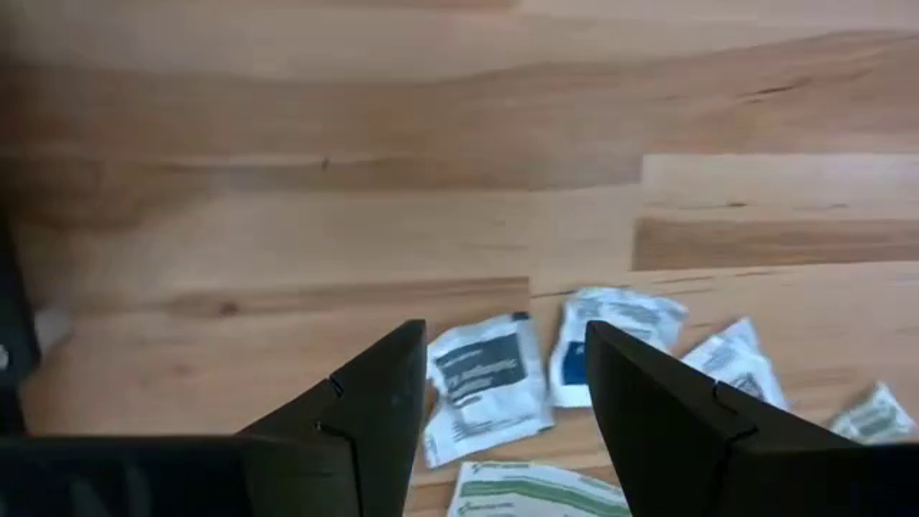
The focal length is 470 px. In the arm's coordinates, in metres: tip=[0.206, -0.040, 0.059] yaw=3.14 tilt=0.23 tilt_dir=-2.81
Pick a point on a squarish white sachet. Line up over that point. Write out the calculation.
Squarish white sachet: pixel (486, 385)
Where the gripper would land: (454, 271)
Gap right in the image: about 0.011 m
Gap up in the image: about -0.045 m
Image right, in the arm's axes = (cos(yaw), sin(yaw)) = (cos(3.14), sin(3.14)) = (-1.000, 0.002)
Image up, in the arm's axes = (-sin(yaw), cos(yaw)) = (-0.002, -1.000)
Move = gap right * image right + gap up * image up = 0.011 * (-1.000, 0.002) + (-0.045) * (-0.002, -1.000) = (-0.011, 0.045) m
Target = tip + move = (0.206, -0.040) + (-0.011, 0.045) = (0.195, 0.005) m
Length of the move = sqrt((-0.011)^2 + 0.045^2) = 0.046 m
Lined up to begin with (within 0.02 m)? 0.046 >= 0.02, so no
